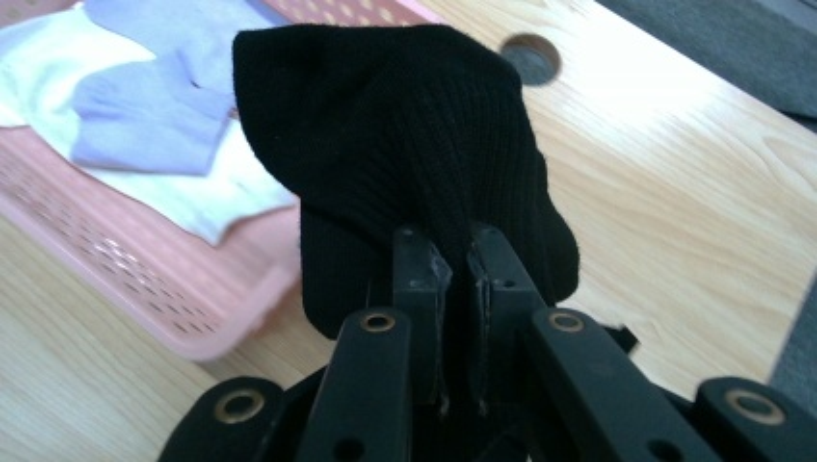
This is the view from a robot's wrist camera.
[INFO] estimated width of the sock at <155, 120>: 0.10 m
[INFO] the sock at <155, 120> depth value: 0.28 m
